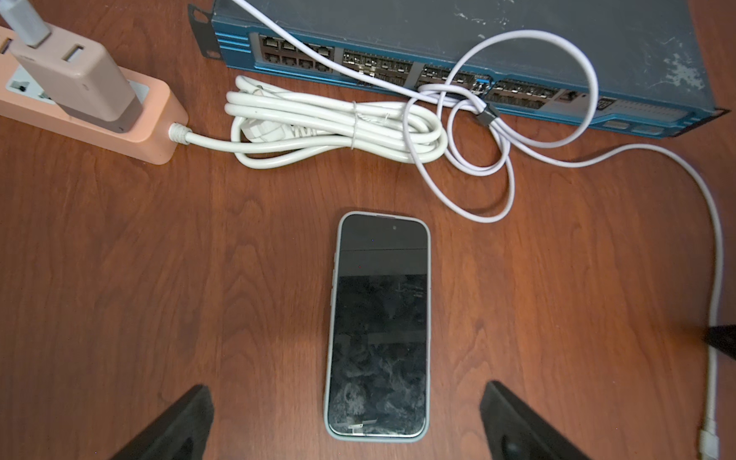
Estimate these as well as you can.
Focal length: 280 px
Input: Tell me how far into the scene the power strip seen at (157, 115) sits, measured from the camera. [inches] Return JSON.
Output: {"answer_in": 7.4}
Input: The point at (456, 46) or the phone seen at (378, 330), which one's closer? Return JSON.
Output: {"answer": "phone seen at (378, 330)"}
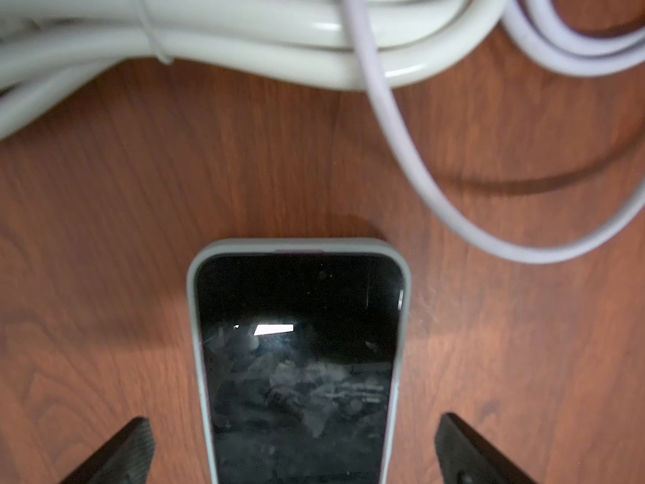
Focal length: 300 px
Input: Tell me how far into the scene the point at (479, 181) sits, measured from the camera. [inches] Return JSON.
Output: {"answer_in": 4.2}
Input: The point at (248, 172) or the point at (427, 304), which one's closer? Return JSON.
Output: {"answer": "point at (248, 172)"}
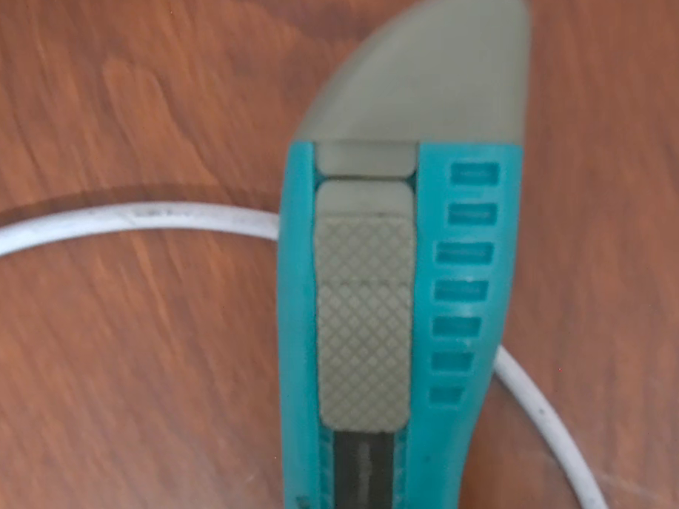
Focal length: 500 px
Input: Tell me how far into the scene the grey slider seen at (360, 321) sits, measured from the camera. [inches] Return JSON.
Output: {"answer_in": 2.7}
